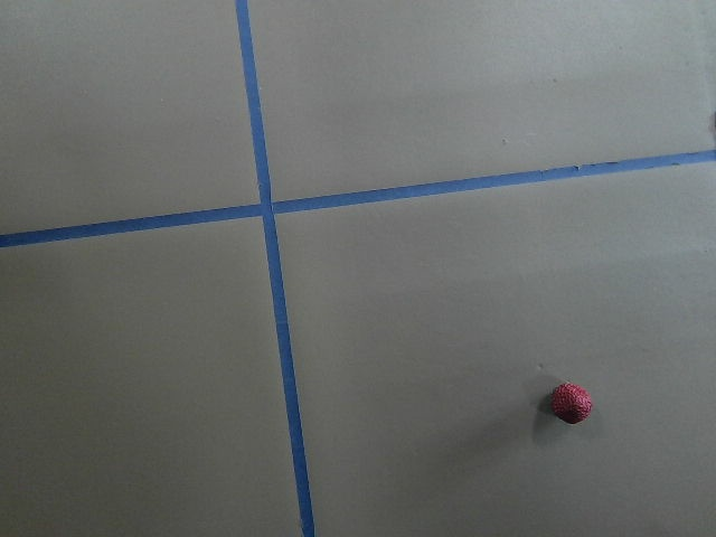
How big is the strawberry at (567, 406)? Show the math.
True span: about 3.0 cm
Edge pixels: (557, 417), (584, 389)
Span in pixels = sqrt((584 - 557)^2 + (417 - 389)^2) = 39 px
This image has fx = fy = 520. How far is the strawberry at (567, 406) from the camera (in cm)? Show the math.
Distance from the camera = focal length * true span / span in pixels = 520 * 3.0 / 39 = 40.0 cm
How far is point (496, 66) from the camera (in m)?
0.445
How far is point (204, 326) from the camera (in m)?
0.414
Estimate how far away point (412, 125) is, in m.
0.437
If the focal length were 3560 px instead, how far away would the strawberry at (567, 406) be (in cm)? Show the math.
Distance from the camera = focal length * true span / span in pixels = 3560 * 3.0 / 39 = 273.8 cm
